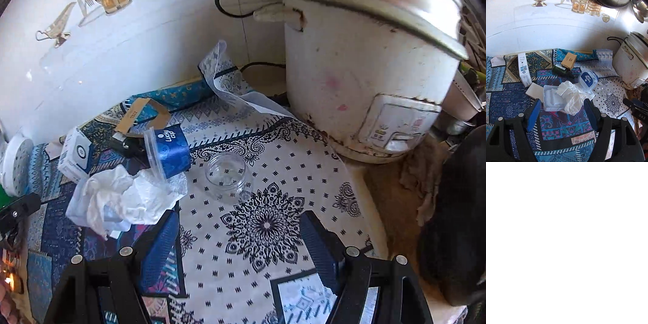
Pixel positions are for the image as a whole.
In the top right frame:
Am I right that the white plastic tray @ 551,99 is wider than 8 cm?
No.
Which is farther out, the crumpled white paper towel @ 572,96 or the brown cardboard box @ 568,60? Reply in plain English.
Given the crumpled white paper towel @ 572,96 and the brown cardboard box @ 568,60, the farther one from the lens is the brown cardboard box.
